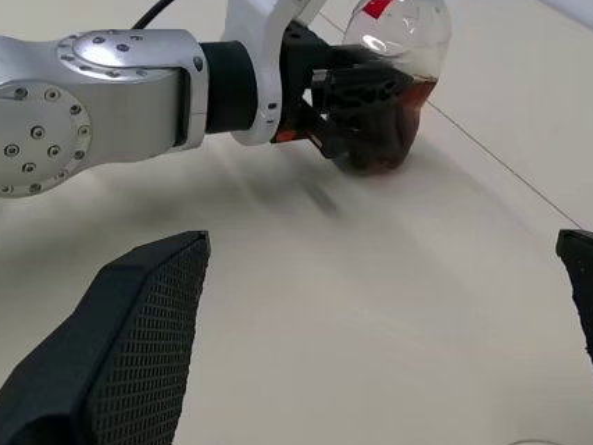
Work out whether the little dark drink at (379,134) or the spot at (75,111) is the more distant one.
little dark drink at (379,134)

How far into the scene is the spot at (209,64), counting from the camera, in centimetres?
27.7

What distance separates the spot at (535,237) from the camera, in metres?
0.344

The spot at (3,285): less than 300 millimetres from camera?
Yes.

